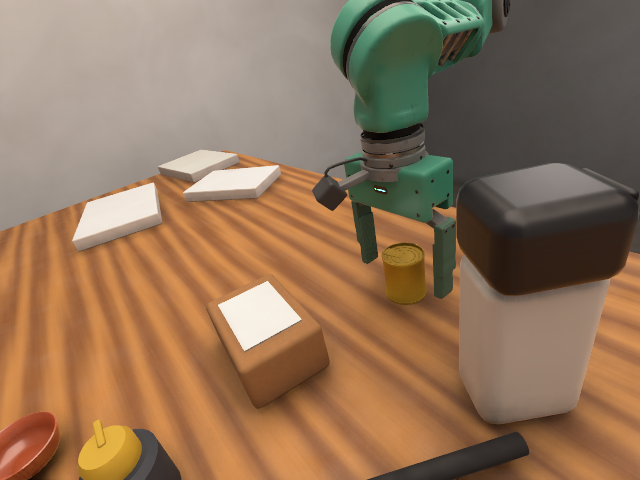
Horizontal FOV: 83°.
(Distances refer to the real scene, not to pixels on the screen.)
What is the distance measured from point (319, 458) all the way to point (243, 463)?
0.222ft

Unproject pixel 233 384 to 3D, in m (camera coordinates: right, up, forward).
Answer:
(-0.094, -0.157, 0.392)

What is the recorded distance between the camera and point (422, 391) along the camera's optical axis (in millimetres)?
343

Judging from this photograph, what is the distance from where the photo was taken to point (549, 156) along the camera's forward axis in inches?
77.11

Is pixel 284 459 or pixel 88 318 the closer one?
pixel 284 459

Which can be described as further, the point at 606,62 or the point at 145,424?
the point at 606,62

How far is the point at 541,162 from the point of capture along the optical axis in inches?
78.92

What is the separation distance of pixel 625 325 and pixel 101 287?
2.421ft

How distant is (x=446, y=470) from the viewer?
257mm

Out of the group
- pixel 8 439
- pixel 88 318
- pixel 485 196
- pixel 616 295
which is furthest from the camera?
pixel 88 318

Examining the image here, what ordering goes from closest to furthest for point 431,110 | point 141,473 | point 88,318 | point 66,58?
1. point 141,473
2. point 88,318
3. point 66,58
4. point 431,110

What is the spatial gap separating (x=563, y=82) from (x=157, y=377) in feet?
7.001

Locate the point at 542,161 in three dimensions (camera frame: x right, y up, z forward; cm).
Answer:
(123.3, 43.5, 199.8)

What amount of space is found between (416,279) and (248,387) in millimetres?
224

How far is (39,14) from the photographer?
45.24 inches

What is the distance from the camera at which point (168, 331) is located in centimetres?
49.1

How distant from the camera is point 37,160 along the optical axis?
1.251 meters

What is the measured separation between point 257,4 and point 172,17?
0.383m

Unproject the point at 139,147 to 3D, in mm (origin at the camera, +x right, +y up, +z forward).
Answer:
(-718, 368, 1435)

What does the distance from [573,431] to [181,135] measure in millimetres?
1577

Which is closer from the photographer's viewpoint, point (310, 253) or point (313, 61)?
point (310, 253)

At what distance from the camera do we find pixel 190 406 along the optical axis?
37.8cm

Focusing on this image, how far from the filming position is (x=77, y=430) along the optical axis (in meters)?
0.379
